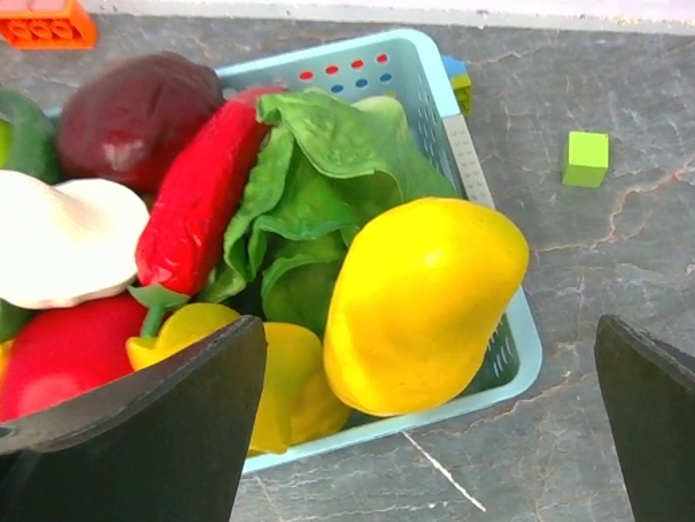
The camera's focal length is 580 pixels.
If the robot clears objects from left to right in the image, which does it pick first, the red fruit near (69, 346) or the green cube near (586, 150)?

the red fruit

To retreat from the green cube near (586, 150), should a gripper at the image's centre head right or left in the picture?

left

Once the picture is rotated 180 degrees, which would have the smaller top-origin y pixel value, the green cube near (586, 150) or the red fruit near (69, 346)?

the red fruit

